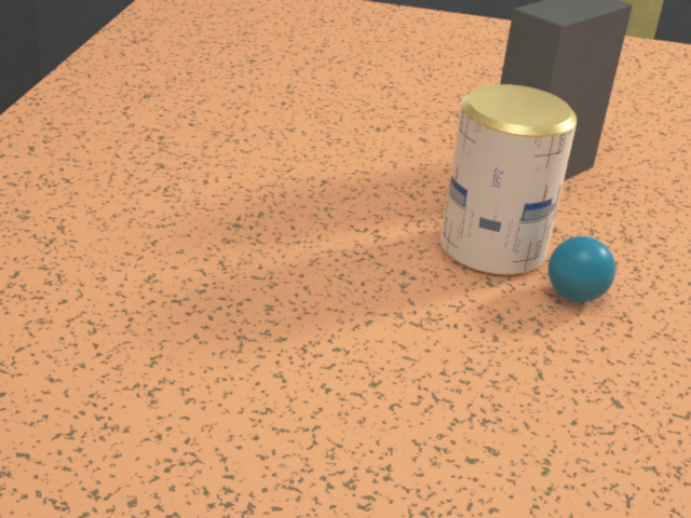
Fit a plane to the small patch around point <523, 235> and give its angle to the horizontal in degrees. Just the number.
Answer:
90
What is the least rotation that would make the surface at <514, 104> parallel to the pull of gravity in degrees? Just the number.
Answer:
90
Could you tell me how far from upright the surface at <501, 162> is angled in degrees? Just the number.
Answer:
0
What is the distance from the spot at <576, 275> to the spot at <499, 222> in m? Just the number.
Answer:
0.06
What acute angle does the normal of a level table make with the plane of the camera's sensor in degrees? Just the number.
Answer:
32
